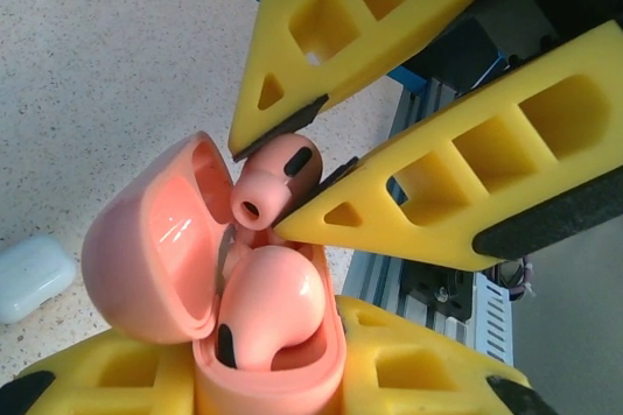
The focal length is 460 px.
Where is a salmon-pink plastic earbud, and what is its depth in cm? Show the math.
Pixel: (273, 304)
Opposite edges: (222, 300), (320, 319)
Apparent span = √((320 - 222)² + (319 - 300)²) = 100 px
Actual span ≈ 1.4 cm
Distance from the camera = focal length × actual span / apparent span = 460 × 1.4 / 100 = 6.4 cm
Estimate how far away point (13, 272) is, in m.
0.287
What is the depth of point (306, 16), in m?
0.084
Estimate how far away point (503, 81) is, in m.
0.068
